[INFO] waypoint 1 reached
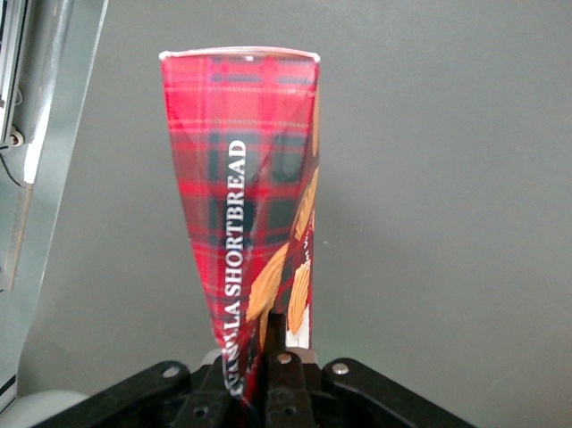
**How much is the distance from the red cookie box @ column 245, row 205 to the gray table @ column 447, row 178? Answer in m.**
About 0.440 m

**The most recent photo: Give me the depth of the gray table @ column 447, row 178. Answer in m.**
About 0.467 m

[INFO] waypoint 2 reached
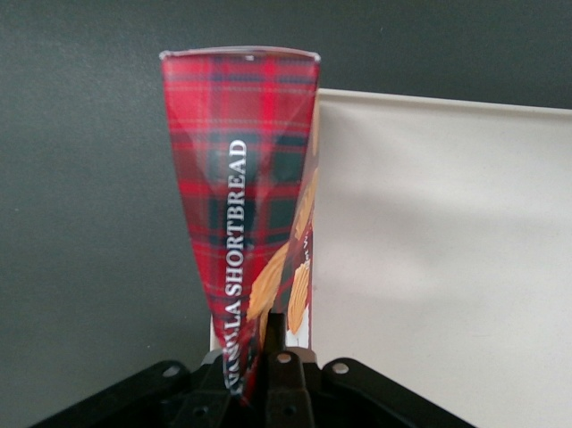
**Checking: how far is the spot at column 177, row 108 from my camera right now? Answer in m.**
About 0.082 m

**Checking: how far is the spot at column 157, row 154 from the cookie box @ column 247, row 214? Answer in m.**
About 0.159 m

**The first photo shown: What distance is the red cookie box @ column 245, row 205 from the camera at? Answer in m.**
About 0.093 m

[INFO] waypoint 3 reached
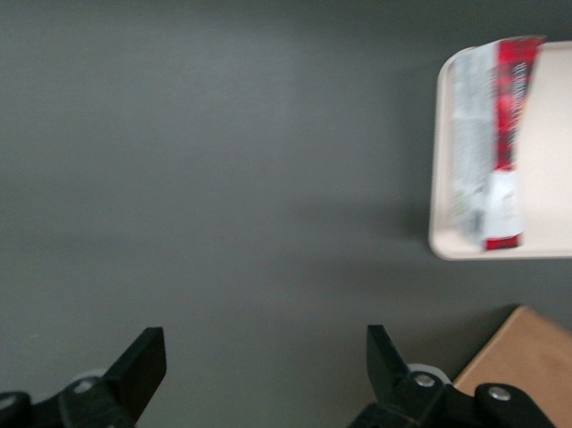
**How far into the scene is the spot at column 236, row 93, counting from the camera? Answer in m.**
About 0.442 m

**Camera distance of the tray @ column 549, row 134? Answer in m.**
About 0.433 m

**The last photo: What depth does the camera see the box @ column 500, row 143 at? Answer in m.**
About 0.342 m

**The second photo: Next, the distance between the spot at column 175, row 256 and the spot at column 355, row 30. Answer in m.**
About 0.184 m

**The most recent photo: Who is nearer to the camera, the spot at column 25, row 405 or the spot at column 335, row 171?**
The spot at column 25, row 405

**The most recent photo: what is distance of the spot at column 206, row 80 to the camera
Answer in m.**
About 0.439 m

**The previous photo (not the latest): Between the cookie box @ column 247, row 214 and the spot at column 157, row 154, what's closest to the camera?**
The cookie box @ column 247, row 214

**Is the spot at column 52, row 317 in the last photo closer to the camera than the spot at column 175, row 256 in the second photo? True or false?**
False

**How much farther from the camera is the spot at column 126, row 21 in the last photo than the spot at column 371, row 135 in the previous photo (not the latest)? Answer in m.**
0.207 m

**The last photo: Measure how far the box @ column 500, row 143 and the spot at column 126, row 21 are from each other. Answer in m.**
About 0.454 m

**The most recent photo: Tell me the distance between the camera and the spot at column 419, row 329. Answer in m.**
About 0.511 m

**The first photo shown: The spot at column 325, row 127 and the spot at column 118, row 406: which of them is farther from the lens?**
The spot at column 325, row 127

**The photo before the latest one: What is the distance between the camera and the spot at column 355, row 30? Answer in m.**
About 0.209 m

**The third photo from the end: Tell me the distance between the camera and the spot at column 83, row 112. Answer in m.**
About 0.476 m

